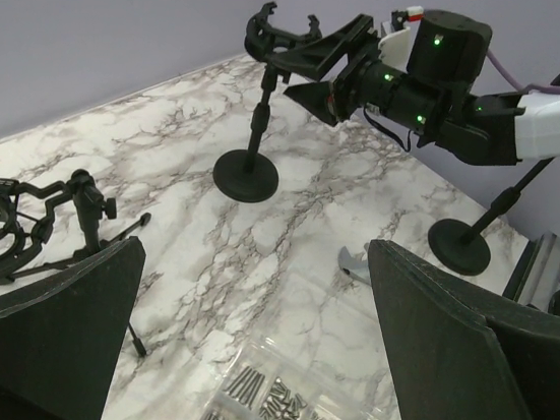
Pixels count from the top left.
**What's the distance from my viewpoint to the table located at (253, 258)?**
About 574 millimeters

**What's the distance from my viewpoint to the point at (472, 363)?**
About 76 millimeters

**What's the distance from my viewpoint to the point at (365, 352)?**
About 527 millimeters

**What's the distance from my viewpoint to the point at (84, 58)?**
About 620 millimeters

